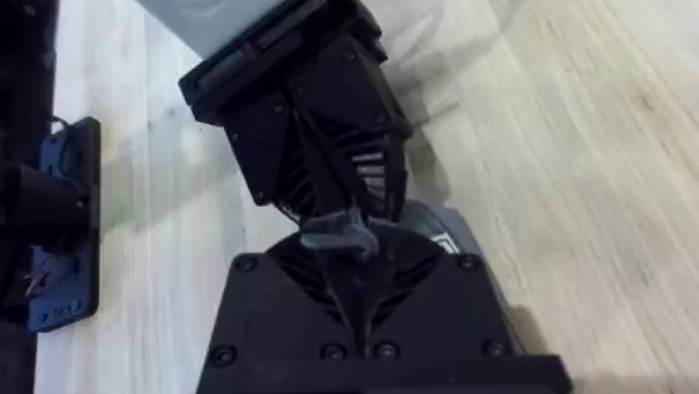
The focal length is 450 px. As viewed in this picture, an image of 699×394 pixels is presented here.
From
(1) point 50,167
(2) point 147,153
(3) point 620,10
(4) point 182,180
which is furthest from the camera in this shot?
(1) point 50,167

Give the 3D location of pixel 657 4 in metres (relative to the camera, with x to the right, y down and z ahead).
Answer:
(0.195, -0.123, 0.279)

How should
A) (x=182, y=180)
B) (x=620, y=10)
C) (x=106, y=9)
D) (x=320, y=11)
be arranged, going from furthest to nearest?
1. (x=106, y=9)
2. (x=182, y=180)
3. (x=620, y=10)
4. (x=320, y=11)

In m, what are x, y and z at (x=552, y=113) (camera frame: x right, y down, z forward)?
(0.130, -0.053, 0.283)

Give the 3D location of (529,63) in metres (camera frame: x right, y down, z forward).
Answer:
(0.122, -0.090, 0.299)

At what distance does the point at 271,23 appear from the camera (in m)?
0.219

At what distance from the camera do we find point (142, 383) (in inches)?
13.38

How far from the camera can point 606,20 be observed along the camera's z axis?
0.945ft

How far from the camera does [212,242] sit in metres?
0.355

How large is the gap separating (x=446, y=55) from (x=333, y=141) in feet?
0.500

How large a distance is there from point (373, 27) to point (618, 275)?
0.621ft

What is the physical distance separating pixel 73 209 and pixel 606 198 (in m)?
0.419

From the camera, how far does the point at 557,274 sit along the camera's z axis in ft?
0.831

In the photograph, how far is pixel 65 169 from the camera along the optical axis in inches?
17.22

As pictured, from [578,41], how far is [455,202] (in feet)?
0.439

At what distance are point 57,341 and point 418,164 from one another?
34.3cm

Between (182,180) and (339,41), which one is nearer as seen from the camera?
(339,41)

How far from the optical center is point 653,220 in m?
0.243

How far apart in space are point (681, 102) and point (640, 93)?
2.2cm

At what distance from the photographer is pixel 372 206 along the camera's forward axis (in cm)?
21.7

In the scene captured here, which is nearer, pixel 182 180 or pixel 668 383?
pixel 668 383

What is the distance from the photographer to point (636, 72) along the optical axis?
27.1 cm

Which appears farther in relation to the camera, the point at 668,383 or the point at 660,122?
the point at 660,122
